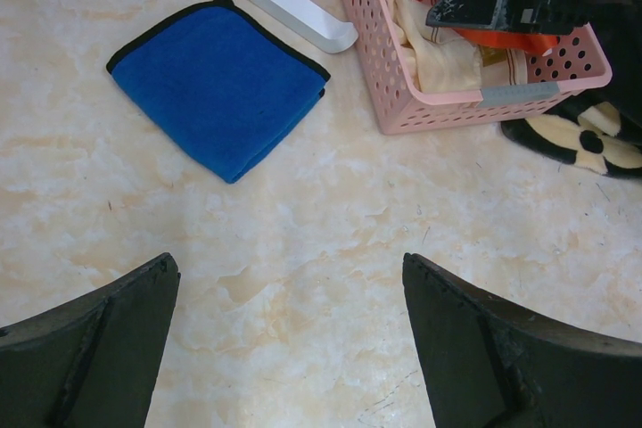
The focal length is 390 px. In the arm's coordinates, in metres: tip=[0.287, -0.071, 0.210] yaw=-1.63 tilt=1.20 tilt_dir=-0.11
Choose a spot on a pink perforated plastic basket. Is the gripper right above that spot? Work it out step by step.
Pink perforated plastic basket: pixel (568, 67)
Going straight down, the gripper lands at: (259, 307)
Gap right in the image ≈ 0.304 m
Gap up in the image ≈ 0.237 m
Image right, in the arm's axes = (cos(yaw), sin(yaw)) = (cos(-1.63), sin(-1.63)) = (-0.059, -0.998)
Image up, in the arm's axes = (-sin(yaw), cos(yaw)) = (0.998, -0.059)
Move = gap right × image right + gap up × image up = 0.304 × (-0.059, -0.998) + 0.237 × (0.998, -0.059) = (0.219, -0.317) m
Target = tip + move = (0.287, -0.071) + (0.219, -0.317) = (0.506, -0.388) m
Length of the move = √(0.219² + (-0.317)²) = 0.385 m
Lined up (within 0.02 m)? 0.385 ≥ 0.02, so no
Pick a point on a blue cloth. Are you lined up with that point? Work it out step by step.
Blue cloth: pixel (226, 88)
Going straight down, the gripper lands at: (259, 307)
Gap right in the image ≈ -0.038 m
Gap up in the image ≈ 0.198 m
Image right, in the arm's axes = (cos(yaw), sin(yaw)) = (cos(-1.63), sin(-1.63)) = (-0.059, -0.998)
Image up, in the arm's axes = (-sin(yaw), cos(yaw)) = (0.998, -0.059)
Move = gap right × image right + gap up × image up = -0.038 × (-0.059, -0.998) + 0.198 × (0.998, -0.059) = (0.200, 0.026) m
Target = tip + move = (0.287, -0.071) + (0.200, 0.026) = (0.487, -0.045) m
Length of the move = √(0.200² + 0.026²) = 0.202 m
Lined up (within 0.02 m)? 0.202 ≥ 0.02, so no
